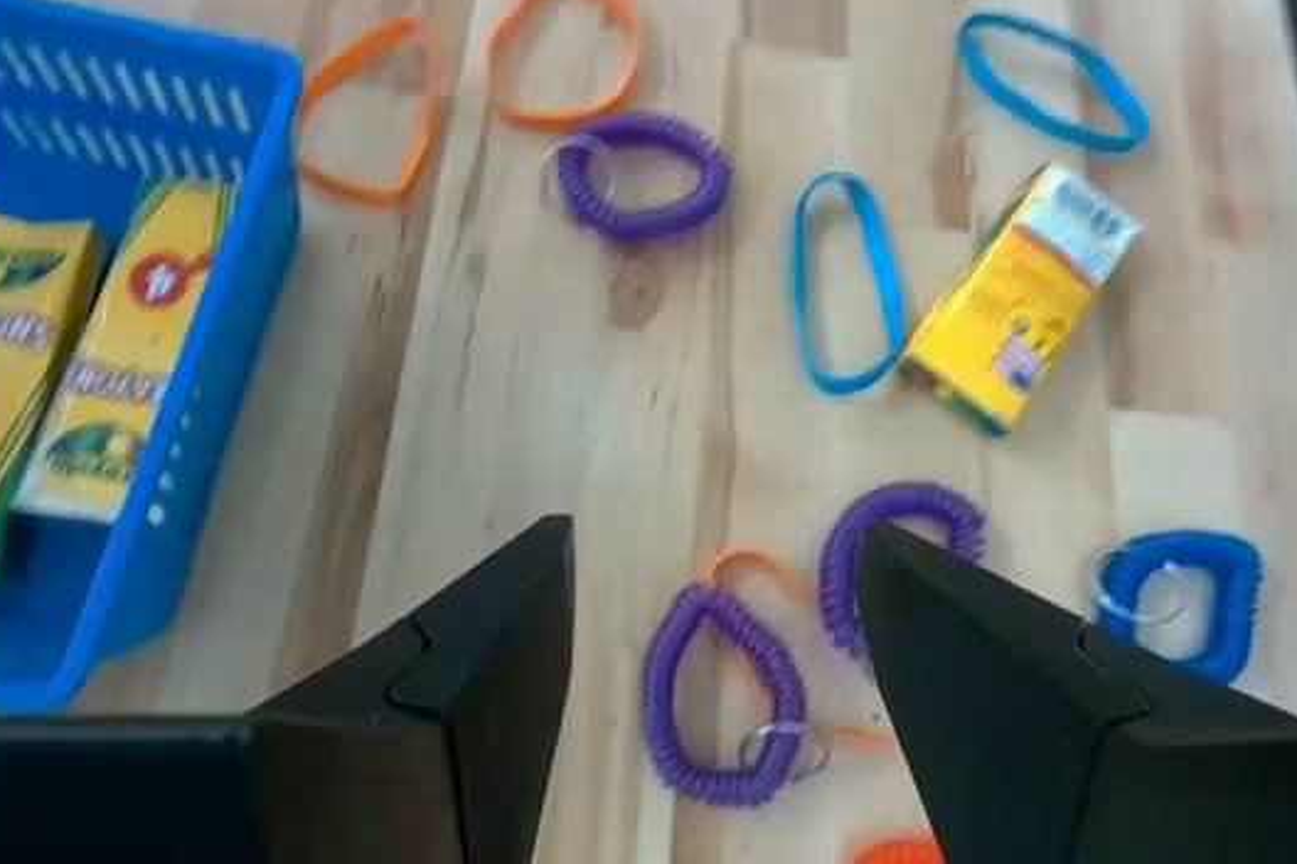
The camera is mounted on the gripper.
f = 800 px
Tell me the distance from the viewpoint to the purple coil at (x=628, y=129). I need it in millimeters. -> Maybe 256 mm.
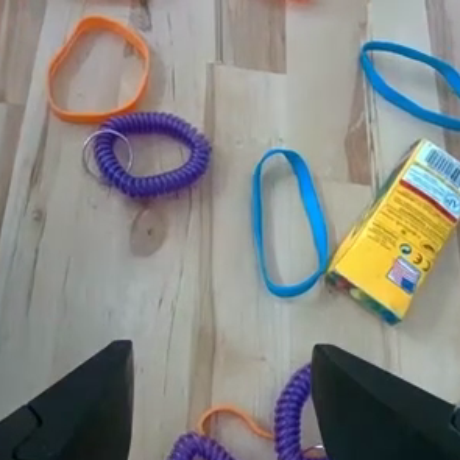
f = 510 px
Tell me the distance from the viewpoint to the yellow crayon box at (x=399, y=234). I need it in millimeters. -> Maybe 233 mm.
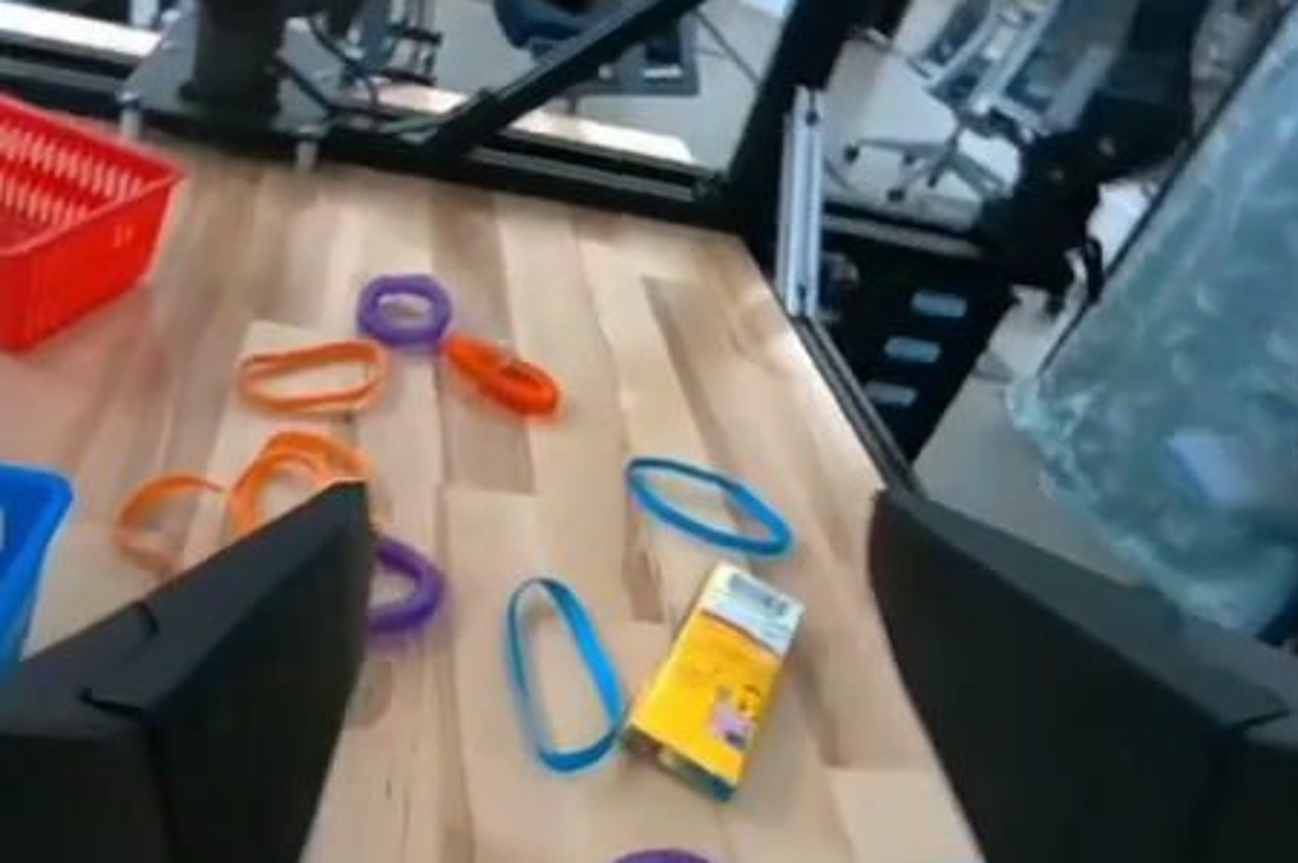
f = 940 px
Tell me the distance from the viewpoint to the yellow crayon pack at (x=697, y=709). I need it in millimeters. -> Maybe 303 mm.
